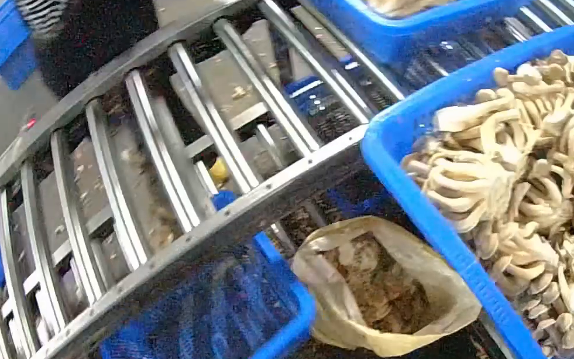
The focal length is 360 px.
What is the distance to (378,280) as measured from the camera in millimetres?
876

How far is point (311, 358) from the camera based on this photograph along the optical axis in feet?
3.91

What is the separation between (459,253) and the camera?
1.147ft

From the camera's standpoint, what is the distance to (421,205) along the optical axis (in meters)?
0.38

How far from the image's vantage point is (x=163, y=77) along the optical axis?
1.21 metres

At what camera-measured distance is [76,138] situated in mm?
894

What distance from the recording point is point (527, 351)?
0.29 metres

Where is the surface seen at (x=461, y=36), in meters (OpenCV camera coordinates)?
(0.374, -0.343, 0.711)

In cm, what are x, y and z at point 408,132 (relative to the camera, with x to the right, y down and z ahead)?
(15.5, -6.4, 44.6)

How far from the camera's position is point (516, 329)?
306 mm

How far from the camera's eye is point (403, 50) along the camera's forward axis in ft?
2.21

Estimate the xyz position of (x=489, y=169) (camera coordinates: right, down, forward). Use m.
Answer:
(0.254, -0.019, 0.405)
